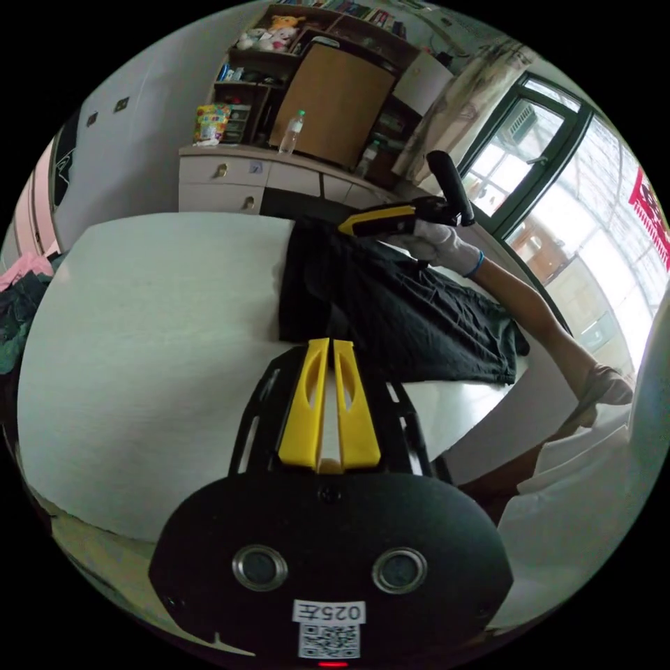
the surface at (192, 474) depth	0.122 m
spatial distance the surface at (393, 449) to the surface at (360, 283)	0.300 m
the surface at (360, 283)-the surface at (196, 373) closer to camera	the surface at (196, 373)
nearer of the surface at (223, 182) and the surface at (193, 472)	the surface at (193, 472)
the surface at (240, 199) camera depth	0.815 m
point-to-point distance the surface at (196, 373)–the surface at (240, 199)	1.102 m
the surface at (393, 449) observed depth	0.063 m
